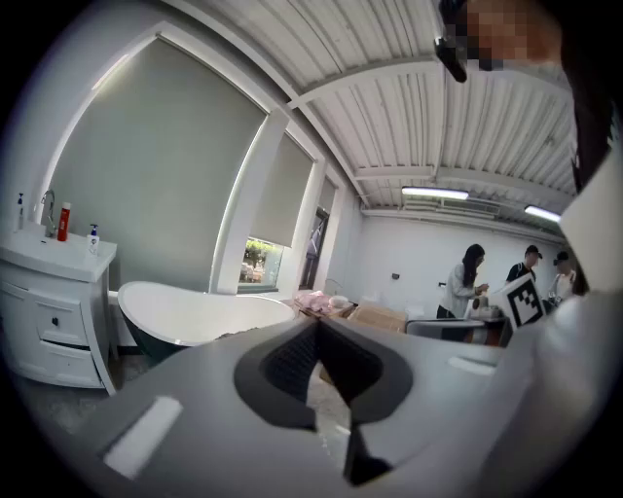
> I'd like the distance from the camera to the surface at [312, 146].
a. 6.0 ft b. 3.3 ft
a
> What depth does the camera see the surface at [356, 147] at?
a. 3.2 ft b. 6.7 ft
b
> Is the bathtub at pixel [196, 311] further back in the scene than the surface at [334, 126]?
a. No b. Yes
a
